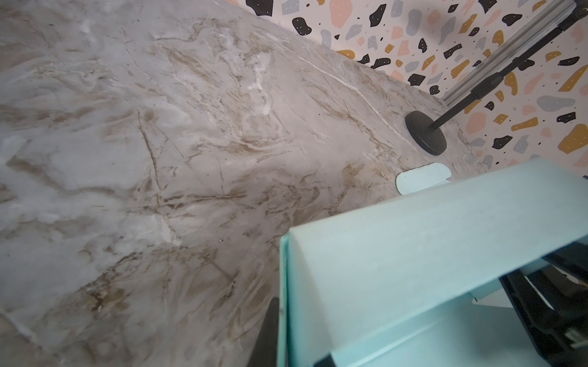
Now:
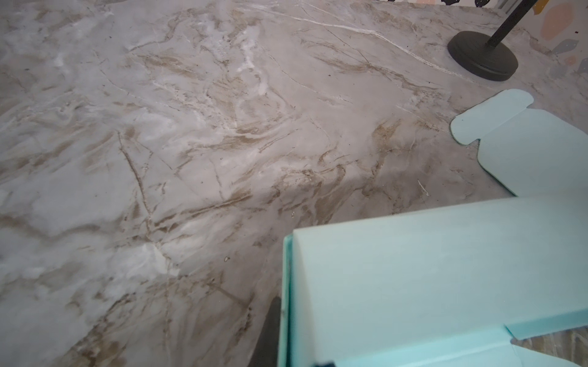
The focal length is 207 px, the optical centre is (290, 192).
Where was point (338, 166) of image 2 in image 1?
[314, 188]
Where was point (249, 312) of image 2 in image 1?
[233, 284]
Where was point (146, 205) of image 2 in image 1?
[158, 183]
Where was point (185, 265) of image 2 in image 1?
[187, 238]
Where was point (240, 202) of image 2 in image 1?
[236, 198]
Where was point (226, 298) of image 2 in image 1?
[216, 271]
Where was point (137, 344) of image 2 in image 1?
[140, 294]
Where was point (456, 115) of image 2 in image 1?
[401, 171]
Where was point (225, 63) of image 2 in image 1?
[239, 78]
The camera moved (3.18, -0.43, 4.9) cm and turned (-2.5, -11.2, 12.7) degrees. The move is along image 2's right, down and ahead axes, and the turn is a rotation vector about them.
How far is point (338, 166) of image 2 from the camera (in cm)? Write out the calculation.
Match in image 1: (314, 188)
Lens distortion: small
Corrected for the turn = (314, 188) rotated by (2.5, 11.2, -12.7) degrees = (354, 169)
Parallax in x = 354 - 338 = 16 px
Pixels from centre = 354 - 290 = 64 px
Depth = (focal length × move right - pixels from centre × move ahead) / parallax = (207 × 3.18 - 64 × 4.9) / 16 = (658.26 - 313.6) / 16 = 344.66 / 16 = 21.5 cm
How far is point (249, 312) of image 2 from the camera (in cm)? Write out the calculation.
Match in image 1: (233, 284)
Lens distortion: small, but non-square pixels can throw off triangulation
Depth ≈ 14.6 cm
